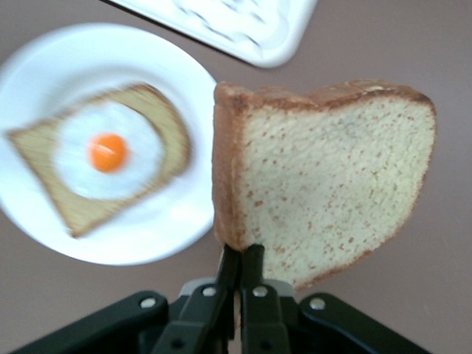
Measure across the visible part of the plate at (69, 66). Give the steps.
Physical span ≈ 22.7 cm
Opposite edges: (94, 261), (99, 23)
Span in the image = √((99 − 94)² + (261 − 23)²) = 238 px
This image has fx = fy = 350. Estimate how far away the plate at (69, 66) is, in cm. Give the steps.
Distance = focal length × physical span ÷ span in the image = 350 × 22.7 ÷ 238 = 33.4 cm
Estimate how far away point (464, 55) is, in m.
0.392
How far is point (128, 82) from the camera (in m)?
0.333
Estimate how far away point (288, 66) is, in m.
0.366
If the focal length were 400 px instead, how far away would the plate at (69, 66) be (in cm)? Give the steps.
Distance = focal length × physical span ÷ span in the image = 400 × 22.7 ÷ 238 = 38.2 cm
